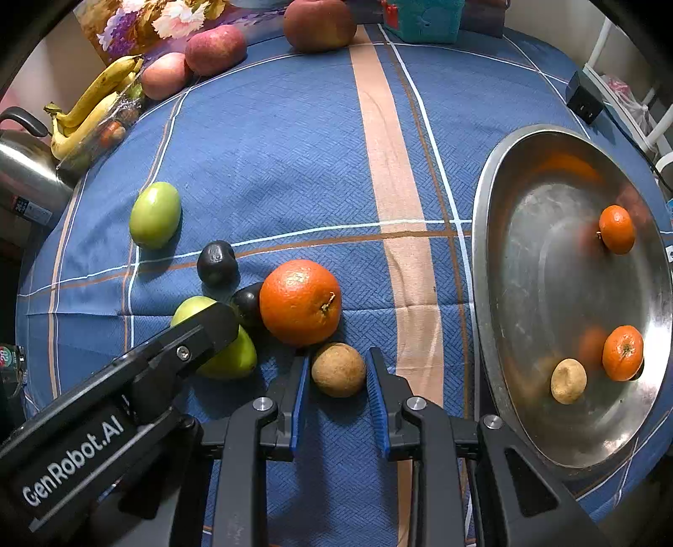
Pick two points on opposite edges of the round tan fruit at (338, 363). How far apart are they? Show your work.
Real size ≈ 2.6 cm
Endpoints: (338, 342), (338, 397)
Size in the image = 397 - 342 = 55 px
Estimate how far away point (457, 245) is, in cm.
13.1
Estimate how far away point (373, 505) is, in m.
0.111
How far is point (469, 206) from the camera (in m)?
0.134
